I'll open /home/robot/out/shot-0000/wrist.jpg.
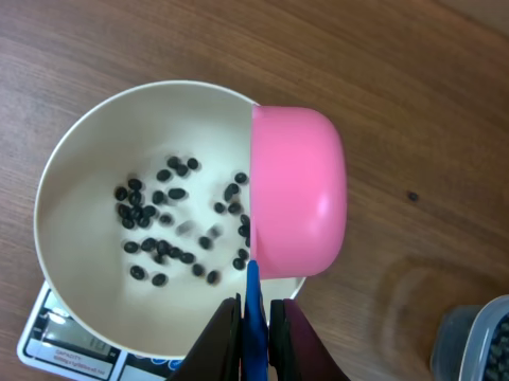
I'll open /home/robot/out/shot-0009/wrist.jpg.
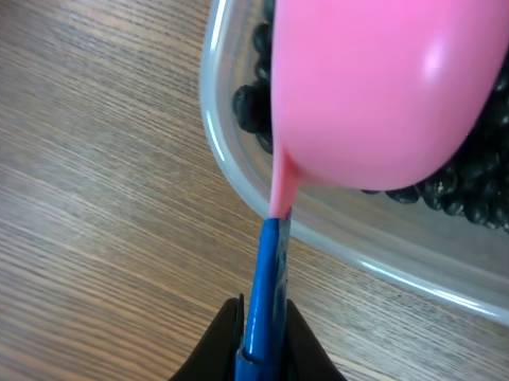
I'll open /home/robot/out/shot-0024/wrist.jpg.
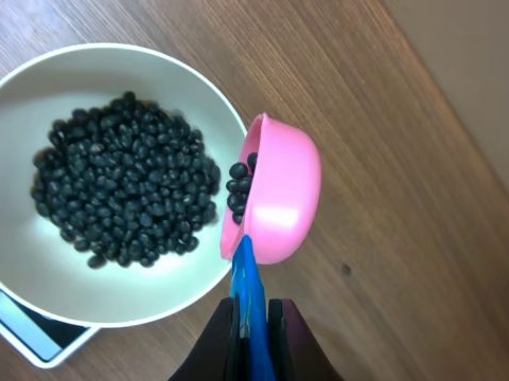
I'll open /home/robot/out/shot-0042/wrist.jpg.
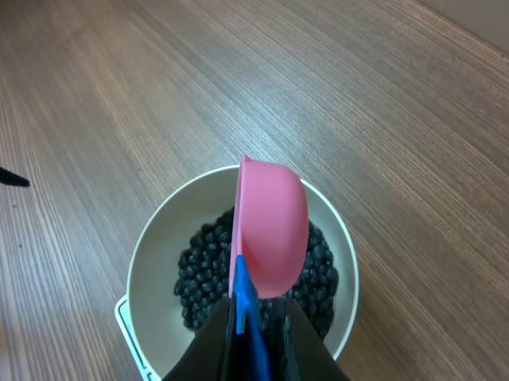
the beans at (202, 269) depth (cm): 29.2
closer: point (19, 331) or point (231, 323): point (231, 323)
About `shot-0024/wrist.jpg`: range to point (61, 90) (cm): 22.4
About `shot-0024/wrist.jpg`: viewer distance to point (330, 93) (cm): 35.5
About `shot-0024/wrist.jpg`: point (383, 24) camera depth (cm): 37.3
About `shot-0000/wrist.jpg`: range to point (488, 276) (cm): 34.7
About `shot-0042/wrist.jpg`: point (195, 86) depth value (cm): 44.5
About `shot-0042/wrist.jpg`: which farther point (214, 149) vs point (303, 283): point (214, 149)
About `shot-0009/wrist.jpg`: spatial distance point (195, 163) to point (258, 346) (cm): 11.6
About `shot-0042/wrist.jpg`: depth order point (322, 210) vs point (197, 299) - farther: point (197, 299)
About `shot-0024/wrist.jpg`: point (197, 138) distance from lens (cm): 26.3
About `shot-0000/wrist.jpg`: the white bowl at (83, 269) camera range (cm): 22.1
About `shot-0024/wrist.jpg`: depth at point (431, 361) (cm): 38.2
